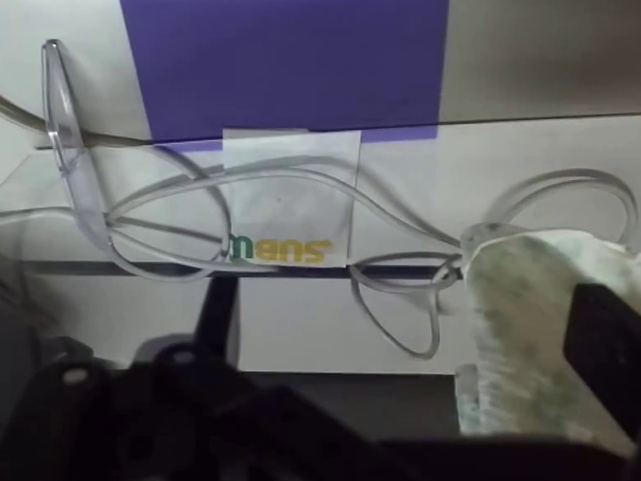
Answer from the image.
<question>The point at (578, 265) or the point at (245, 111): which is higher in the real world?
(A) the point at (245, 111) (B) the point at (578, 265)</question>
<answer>B</answer>
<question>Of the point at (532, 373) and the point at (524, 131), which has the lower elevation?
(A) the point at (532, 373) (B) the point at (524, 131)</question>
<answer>B</answer>
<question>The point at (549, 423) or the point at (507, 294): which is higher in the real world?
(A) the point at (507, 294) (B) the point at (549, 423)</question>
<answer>B</answer>
